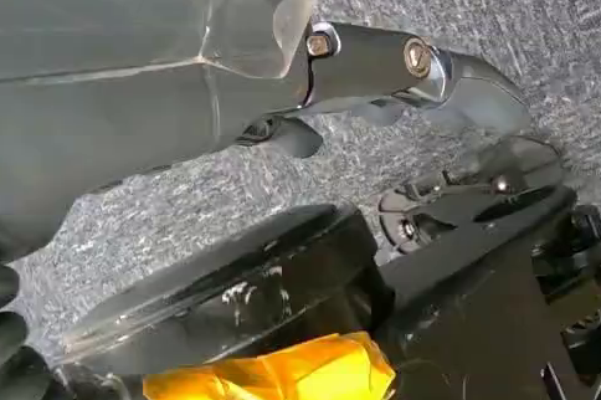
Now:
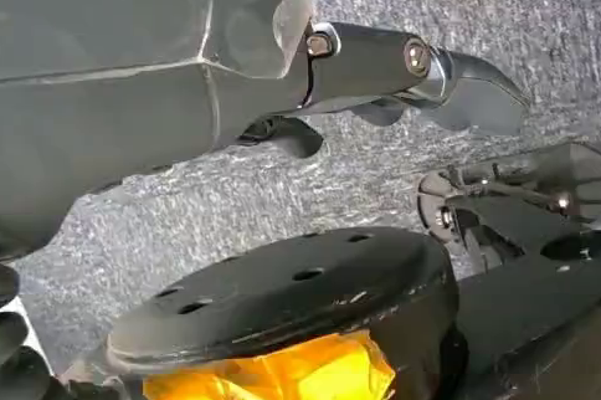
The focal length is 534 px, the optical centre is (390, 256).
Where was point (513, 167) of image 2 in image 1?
[462, 171]
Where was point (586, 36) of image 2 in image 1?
[502, 38]
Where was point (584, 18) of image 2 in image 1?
[496, 22]
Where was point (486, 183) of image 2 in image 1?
[438, 189]
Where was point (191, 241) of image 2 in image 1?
hidden
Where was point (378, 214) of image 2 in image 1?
hidden
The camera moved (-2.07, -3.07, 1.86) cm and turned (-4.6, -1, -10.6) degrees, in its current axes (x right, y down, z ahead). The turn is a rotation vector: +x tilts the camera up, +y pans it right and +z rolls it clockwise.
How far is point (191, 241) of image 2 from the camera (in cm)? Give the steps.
Match in image 1: hidden, so can't triangulate
Depth by eye ≈ 84.6 cm
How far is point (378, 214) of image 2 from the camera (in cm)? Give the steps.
Match in image 1: hidden, so can't triangulate
Depth by eye ≈ 68.7 cm
